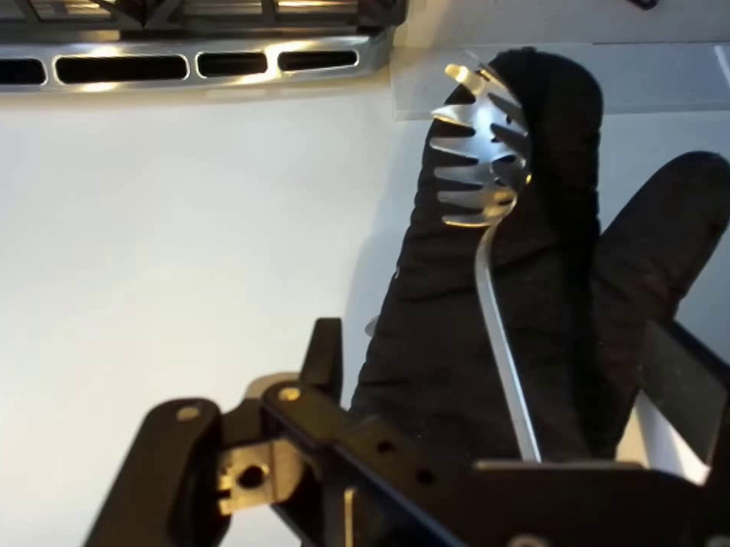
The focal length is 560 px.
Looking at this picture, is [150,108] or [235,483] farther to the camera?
[150,108]

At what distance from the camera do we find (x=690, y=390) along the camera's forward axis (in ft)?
0.43

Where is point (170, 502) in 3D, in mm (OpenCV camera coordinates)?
(-29, 35, 85)

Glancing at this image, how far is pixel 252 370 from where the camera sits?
0.56m

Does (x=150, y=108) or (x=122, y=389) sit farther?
(x=150, y=108)

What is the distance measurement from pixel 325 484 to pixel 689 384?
0.305 feet

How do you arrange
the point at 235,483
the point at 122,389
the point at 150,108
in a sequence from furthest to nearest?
the point at 150,108 → the point at 122,389 → the point at 235,483

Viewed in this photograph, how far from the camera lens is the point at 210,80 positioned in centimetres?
66.1

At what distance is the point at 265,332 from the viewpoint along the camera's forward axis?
0.57 meters

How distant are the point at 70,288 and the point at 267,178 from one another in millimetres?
238

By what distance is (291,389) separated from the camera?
116mm

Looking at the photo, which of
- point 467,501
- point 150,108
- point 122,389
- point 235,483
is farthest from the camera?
point 150,108

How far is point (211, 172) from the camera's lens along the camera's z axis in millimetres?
655

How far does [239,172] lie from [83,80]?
8.50 inches

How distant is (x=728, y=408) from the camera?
0.386 feet

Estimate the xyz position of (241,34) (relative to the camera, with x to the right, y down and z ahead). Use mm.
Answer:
(-139, -270, 637)

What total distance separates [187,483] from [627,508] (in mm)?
69

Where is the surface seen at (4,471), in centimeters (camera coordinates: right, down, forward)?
(-32.6, 18.0, 51.7)

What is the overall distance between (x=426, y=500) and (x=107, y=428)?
1.745 ft

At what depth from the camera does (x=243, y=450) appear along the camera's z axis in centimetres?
11.2

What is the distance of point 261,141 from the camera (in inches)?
26.51

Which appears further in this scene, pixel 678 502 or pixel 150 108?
pixel 150 108

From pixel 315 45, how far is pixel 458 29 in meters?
0.20
